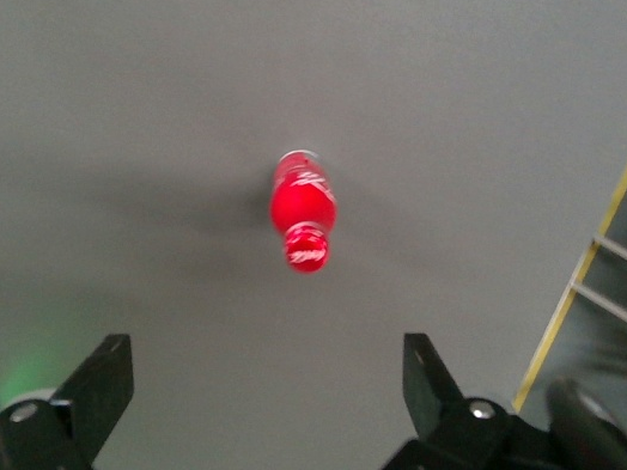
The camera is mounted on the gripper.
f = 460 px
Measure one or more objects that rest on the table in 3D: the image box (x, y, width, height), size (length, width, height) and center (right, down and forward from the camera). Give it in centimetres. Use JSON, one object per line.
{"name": "red bottle", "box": [270, 151, 66, 122], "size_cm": [4.7, 4.5, 16.0], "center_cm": [-0.9, -3.2, 36.8]}

